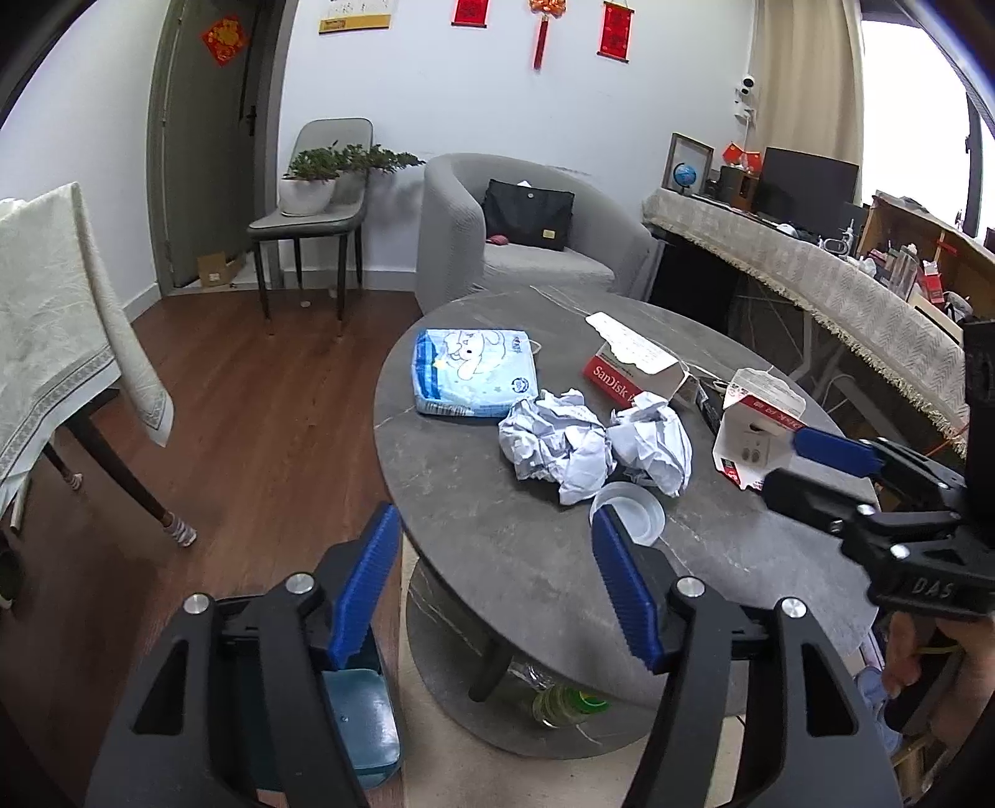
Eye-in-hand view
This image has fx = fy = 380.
Q1. Does the paper at (x=554, y=439) lie farther from the camera than the grey armchair at (x=609, y=248), or closer to it?
A1. closer

Q2. is the blue tissue pack at (x=464, y=371) more than 40 millimeters across
A2. yes

Q3. Can you confirm whether the paper at (x=554, y=439) is wider than 120 millimeters?
A3. no

Q4. To bring the grey armchair at (x=609, y=248) over to the paper at (x=554, y=439), does the robot need to move it down or up in the image?
A4. down

Q5. To get to the blue tissue pack at (x=464, y=371), does the grey armchair at (x=609, y=248) need to travel up or down in the frame?
A5. down

